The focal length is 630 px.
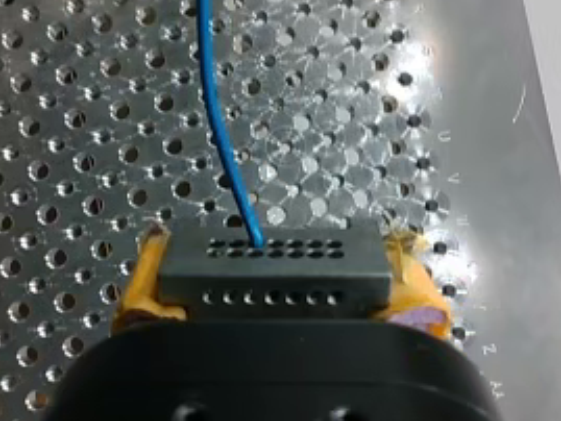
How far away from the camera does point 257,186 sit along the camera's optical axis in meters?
0.294

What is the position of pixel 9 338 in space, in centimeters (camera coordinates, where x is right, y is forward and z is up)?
(-12.3, 28.3, -5.8)

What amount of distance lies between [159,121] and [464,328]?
175mm

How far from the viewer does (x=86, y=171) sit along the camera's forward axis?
0.954 feet

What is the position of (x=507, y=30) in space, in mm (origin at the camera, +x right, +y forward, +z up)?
(110, 309, 87)

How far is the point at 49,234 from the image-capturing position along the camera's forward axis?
288 millimetres

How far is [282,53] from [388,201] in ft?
0.282

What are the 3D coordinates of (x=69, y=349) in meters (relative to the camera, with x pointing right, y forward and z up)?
(-0.096, 0.286, -0.063)

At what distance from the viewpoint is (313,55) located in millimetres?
299

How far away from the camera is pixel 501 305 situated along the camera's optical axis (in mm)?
303

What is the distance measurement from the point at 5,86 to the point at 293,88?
134 mm

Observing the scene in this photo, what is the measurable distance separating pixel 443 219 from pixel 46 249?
186 millimetres

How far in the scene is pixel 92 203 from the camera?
0.970ft

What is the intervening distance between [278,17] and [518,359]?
0.654ft

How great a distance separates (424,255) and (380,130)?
0.063 metres

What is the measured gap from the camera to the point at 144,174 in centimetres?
29.1

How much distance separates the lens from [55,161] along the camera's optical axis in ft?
0.951

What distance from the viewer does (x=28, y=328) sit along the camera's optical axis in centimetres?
28.4
